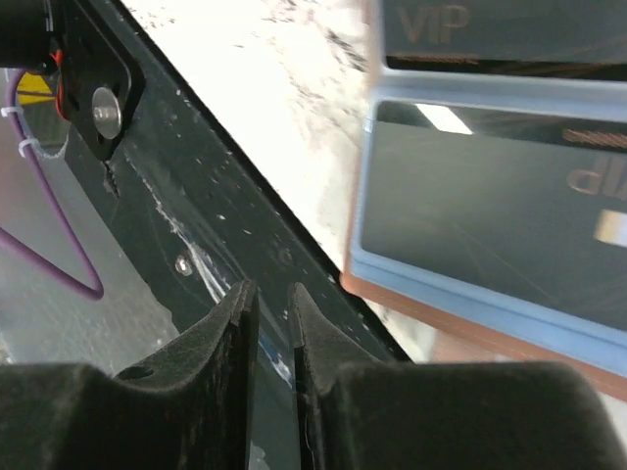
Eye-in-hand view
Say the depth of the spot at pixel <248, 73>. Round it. 7 inches
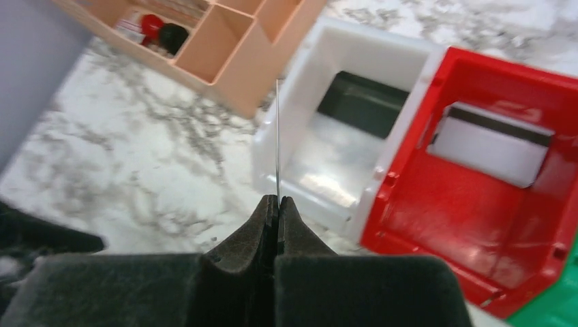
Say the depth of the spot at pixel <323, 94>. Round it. 13 inches
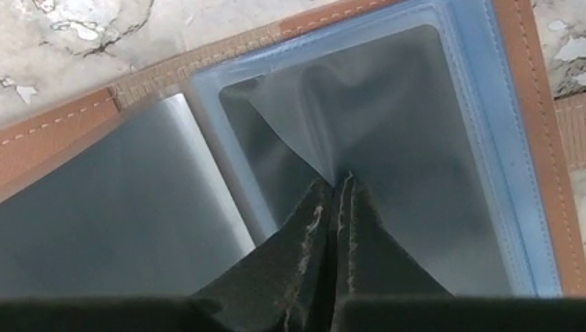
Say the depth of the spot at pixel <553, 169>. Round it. 6 inches
